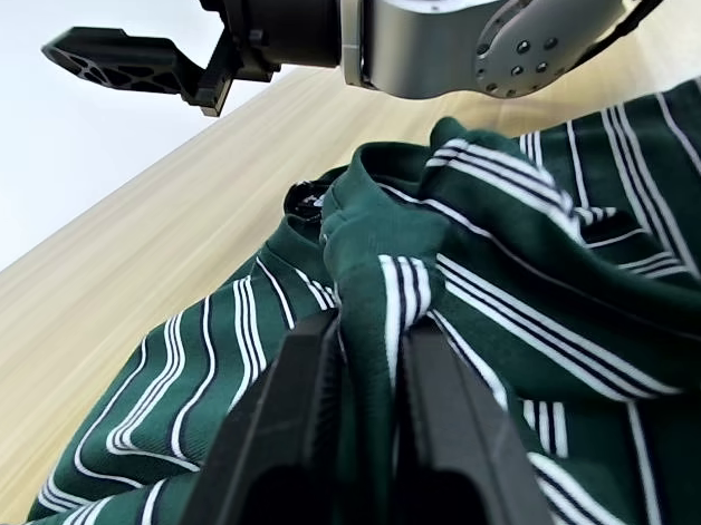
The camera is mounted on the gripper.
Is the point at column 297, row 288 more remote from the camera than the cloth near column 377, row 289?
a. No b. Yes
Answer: b.
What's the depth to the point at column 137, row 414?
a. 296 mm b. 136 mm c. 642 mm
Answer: b.
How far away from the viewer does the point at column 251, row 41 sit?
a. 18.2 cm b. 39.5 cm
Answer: a.
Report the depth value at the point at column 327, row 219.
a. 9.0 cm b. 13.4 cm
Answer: b.
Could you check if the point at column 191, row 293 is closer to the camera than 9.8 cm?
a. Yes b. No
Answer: b.
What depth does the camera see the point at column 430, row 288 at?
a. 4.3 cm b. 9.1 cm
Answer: b.
